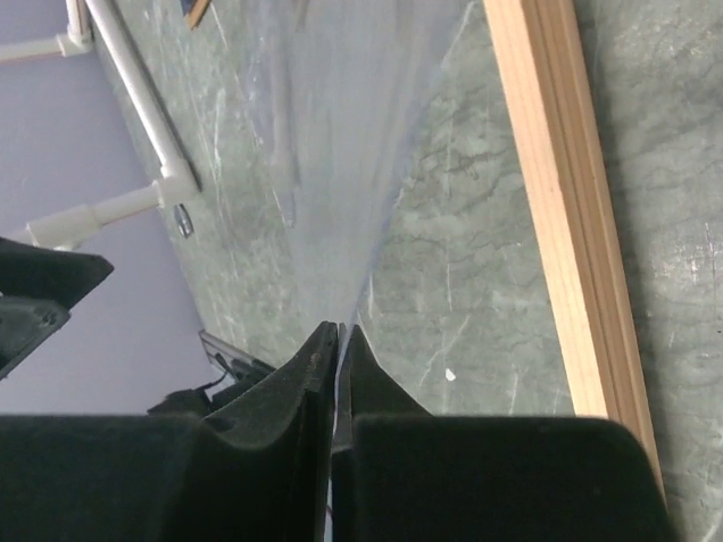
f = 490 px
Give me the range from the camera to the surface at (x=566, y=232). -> roughly 17.8 cm
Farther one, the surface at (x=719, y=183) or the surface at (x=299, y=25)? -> the surface at (x=299, y=25)
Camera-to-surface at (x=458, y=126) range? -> roughly 23.2 cm
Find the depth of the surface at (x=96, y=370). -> roughly 84.5 cm
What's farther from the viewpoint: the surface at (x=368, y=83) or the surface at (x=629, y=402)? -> the surface at (x=368, y=83)
